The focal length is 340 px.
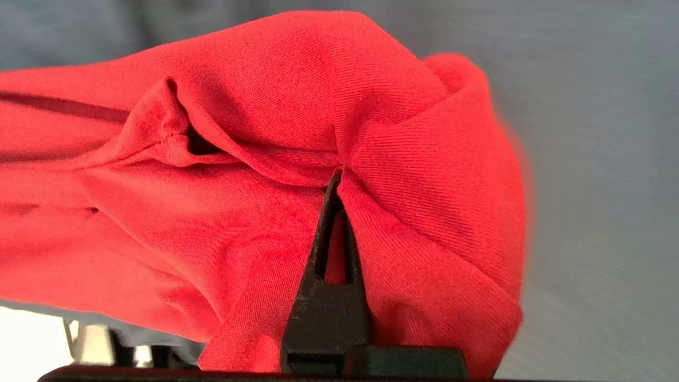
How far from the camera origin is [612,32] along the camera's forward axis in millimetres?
130

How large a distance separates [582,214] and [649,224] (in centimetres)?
4.7

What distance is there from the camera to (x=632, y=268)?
0.589 ft

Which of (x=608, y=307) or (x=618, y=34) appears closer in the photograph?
(x=618, y=34)

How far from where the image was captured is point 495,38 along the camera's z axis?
13.8 cm

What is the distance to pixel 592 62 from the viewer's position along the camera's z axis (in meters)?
0.134

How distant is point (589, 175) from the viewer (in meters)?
0.147

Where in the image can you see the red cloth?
(255, 211)

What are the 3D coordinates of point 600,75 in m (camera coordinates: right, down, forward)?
(0.103, -0.046, 0.135)

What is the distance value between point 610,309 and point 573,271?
3.3cm

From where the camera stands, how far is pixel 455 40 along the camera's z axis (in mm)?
140

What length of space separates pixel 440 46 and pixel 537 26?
0.037m

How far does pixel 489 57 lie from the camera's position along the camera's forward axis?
140mm

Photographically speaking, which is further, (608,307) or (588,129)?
(608,307)

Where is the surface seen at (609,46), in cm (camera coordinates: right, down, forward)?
(10.4, -5.6, 13.2)

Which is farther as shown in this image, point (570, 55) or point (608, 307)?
point (608, 307)

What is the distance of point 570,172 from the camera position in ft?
0.485

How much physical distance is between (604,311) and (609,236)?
4.6cm
